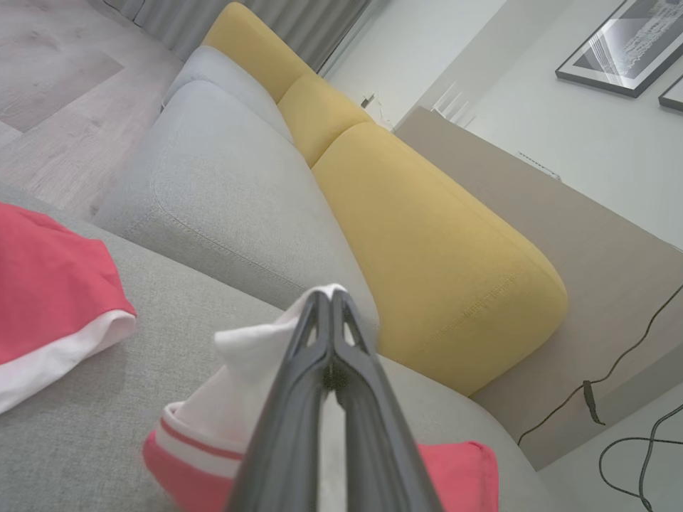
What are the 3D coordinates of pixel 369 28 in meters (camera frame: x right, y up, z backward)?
(0.228, 1.860, -2.901)

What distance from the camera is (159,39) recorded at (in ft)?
9.620

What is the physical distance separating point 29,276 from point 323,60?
374.5 centimetres

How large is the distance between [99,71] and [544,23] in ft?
7.196

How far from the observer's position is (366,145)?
1.374 metres

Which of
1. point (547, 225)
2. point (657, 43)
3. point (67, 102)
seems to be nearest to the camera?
point (547, 225)

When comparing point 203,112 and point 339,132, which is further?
point 339,132

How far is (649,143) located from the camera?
3.995 feet

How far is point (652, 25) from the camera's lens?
1.375 meters

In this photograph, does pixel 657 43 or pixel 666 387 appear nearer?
pixel 666 387

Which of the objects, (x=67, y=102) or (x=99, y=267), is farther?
(x=67, y=102)

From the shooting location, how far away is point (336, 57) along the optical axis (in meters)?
3.208

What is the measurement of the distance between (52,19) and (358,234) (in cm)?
189.3

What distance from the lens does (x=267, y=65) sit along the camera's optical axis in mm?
2494

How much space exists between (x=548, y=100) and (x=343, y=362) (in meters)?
1.955

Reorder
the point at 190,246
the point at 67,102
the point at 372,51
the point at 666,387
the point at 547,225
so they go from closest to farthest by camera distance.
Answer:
the point at 190,246
the point at 666,387
the point at 547,225
the point at 67,102
the point at 372,51

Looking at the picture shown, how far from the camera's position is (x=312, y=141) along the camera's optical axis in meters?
1.716

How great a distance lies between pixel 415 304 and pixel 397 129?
4.431 ft

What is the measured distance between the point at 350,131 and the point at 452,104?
2.191ft

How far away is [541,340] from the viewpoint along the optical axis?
836mm

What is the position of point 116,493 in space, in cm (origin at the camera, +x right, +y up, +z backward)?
(-11.9, -12.5, -16.8)

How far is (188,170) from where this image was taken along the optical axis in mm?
604

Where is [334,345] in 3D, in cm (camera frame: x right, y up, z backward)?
(-0.2, -2.1, -8.3)
